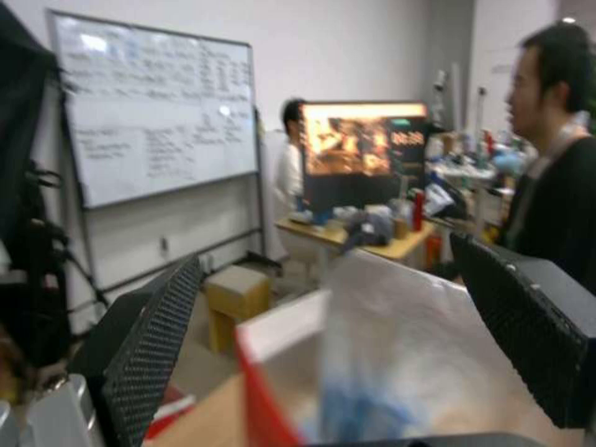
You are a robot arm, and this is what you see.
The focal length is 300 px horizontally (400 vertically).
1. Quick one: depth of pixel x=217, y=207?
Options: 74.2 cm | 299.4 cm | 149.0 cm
299.4 cm
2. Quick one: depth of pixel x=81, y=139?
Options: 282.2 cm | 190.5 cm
190.5 cm
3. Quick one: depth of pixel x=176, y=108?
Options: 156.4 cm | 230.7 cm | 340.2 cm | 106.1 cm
230.7 cm
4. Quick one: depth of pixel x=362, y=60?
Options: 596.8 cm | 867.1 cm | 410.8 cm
410.8 cm
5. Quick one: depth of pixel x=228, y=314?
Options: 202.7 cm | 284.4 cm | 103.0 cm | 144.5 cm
202.7 cm
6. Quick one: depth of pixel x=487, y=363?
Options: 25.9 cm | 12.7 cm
25.9 cm
